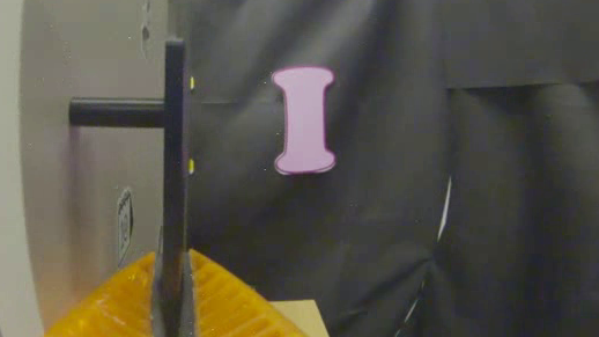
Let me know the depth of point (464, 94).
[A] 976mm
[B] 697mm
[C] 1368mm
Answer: [A]
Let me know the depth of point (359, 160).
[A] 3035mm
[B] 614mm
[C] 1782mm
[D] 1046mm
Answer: [D]
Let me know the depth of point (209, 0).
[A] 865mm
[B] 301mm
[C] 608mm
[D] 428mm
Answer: [A]
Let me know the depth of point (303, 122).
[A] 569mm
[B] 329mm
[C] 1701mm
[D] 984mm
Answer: [D]
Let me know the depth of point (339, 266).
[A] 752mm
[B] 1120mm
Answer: [B]
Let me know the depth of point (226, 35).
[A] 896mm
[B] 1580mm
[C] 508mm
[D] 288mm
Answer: [A]
